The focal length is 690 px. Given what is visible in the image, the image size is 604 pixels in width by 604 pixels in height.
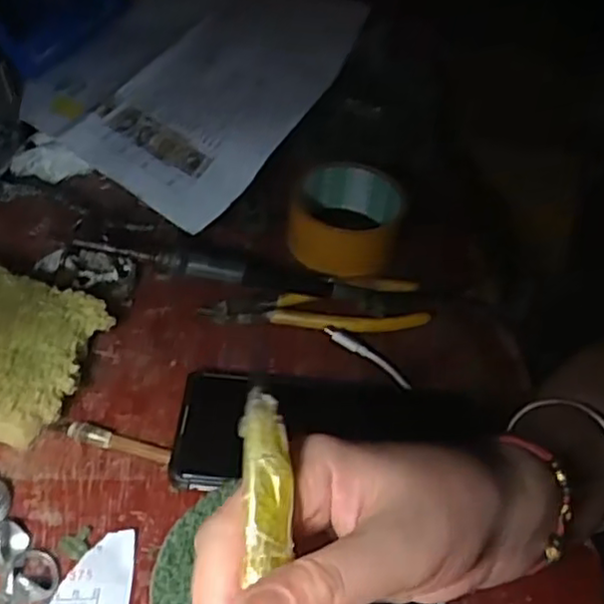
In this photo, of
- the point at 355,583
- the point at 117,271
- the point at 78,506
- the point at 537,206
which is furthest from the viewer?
the point at 537,206

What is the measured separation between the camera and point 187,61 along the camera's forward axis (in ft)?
1.884

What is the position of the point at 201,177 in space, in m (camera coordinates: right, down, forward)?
(-0.073, -0.090, 0.501)

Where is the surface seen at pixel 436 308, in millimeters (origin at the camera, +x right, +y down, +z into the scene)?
(95, 5, 489)

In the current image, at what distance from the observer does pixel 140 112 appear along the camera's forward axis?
0.541 m

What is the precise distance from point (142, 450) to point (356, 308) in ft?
0.573

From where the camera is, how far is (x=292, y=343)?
453mm

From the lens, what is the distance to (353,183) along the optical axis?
1.792 ft

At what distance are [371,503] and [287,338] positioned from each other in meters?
0.227

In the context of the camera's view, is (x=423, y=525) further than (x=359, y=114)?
No

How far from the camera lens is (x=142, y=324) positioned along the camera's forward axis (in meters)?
0.461

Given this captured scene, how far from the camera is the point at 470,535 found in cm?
23.2

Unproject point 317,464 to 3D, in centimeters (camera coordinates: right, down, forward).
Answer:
(0.5, 5.7, 24.0)

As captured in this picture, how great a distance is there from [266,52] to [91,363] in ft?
0.943

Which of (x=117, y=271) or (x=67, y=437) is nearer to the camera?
(x=67, y=437)

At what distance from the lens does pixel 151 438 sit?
392 millimetres

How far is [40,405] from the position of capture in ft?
1.199

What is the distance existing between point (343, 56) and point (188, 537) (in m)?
0.355

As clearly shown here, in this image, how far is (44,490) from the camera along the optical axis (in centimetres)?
36.0

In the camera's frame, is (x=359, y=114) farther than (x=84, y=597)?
Yes

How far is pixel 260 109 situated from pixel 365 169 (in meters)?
0.093

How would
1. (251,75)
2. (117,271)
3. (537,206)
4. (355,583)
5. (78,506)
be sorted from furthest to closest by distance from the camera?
(537,206), (251,75), (117,271), (78,506), (355,583)

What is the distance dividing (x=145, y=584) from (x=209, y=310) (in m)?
0.190
